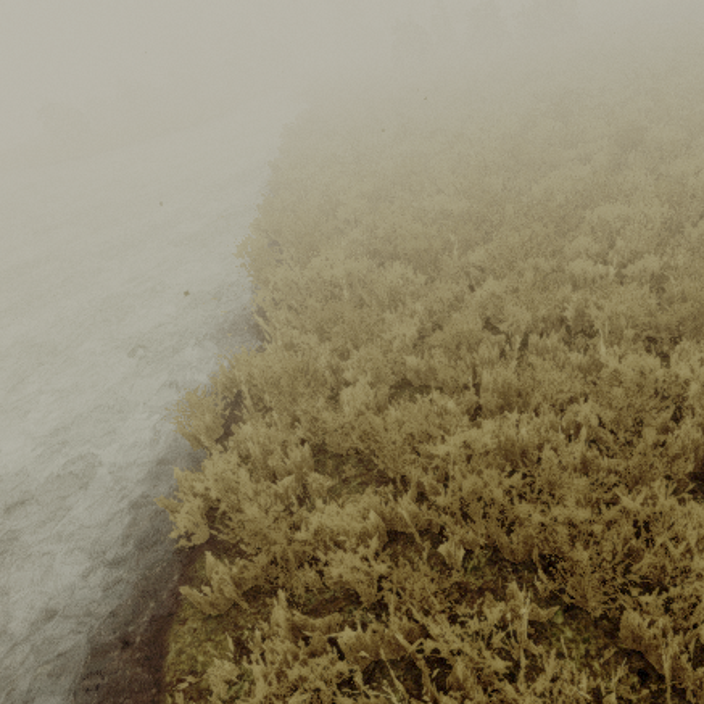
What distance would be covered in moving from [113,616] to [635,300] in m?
5.02

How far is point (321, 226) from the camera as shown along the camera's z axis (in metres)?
9.10

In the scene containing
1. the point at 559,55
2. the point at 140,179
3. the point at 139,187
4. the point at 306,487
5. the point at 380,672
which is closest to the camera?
the point at 380,672

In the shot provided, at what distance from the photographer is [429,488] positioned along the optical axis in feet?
12.4

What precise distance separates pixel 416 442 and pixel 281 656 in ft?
6.23

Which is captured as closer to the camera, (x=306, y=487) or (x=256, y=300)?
(x=306, y=487)

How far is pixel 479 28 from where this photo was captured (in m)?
33.3

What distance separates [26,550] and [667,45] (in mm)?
24670

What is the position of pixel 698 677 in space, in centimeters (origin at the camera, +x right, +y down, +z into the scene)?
(172, 162, 226)

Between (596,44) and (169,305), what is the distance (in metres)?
23.4

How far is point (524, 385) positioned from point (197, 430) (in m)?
3.14

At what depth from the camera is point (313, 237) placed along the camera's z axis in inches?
319

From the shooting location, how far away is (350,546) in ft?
10.9

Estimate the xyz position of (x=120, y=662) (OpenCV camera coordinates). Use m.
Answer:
(-1.52, 2.07, 3.39)

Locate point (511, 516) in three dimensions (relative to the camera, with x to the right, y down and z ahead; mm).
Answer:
(1017, 1050, 3103)

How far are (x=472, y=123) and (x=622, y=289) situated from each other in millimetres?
11167

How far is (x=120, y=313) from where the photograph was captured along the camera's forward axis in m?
9.47

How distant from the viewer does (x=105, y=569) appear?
13.9 ft

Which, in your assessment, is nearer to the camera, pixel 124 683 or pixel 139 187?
pixel 124 683

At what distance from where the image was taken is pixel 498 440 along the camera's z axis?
3.83 m

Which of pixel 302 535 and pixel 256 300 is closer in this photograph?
pixel 302 535

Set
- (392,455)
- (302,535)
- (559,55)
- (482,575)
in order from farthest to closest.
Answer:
(559,55) > (392,455) > (302,535) > (482,575)

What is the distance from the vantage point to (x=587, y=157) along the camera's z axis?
32.5ft
